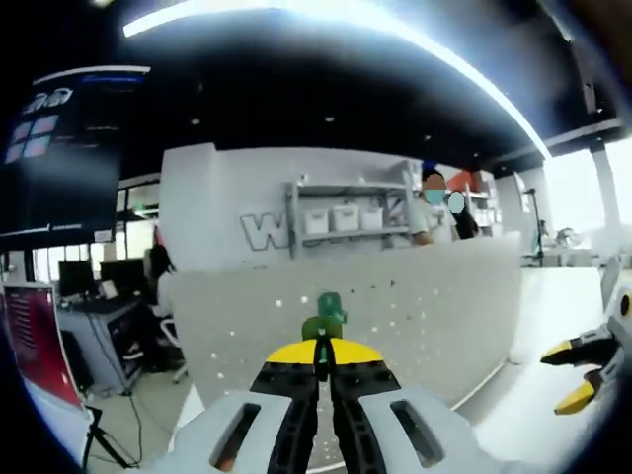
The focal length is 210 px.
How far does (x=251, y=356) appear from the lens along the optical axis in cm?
18.4

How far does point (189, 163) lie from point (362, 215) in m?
2.290

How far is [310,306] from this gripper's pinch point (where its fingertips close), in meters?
0.081

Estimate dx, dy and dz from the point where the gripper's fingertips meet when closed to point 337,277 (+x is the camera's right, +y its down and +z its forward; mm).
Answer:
(20, -13, 89)

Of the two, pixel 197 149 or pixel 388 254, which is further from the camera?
pixel 197 149

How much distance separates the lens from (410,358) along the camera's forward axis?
23.7 centimetres

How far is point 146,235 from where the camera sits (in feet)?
8.029

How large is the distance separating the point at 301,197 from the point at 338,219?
67.7cm

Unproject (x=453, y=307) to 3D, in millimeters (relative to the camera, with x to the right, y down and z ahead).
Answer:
(205, 102, 263)

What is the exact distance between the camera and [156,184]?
2.497m

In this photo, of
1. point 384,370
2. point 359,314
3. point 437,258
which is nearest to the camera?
point 384,370

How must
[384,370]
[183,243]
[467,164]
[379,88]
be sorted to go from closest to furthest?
[384,370]
[379,88]
[183,243]
[467,164]

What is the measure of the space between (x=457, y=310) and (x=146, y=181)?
3.843 m

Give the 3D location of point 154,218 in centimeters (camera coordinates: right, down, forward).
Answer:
(-256.2, -34.4, 249.6)

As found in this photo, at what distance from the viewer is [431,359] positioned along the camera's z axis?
249 mm

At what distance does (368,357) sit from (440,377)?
1.022 feet

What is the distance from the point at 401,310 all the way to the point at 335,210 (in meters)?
2.011

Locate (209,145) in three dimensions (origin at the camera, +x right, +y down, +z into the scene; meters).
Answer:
(-1.440, -1.245, 2.269)

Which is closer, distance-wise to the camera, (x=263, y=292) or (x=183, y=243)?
(x=263, y=292)

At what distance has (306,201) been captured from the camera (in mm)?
2669

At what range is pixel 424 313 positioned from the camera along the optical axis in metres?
0.245

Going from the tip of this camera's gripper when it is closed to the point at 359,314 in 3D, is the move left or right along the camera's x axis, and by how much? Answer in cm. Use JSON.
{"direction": "right", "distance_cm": 4.6}

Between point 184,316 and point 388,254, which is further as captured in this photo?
point 388,254

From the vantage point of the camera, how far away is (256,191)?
2.569m

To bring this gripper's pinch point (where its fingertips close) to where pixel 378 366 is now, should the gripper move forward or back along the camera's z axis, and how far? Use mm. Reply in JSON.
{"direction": "back", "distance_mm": 51}

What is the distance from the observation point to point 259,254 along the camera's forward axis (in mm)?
2543

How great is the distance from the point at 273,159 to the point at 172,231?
5.279 ft
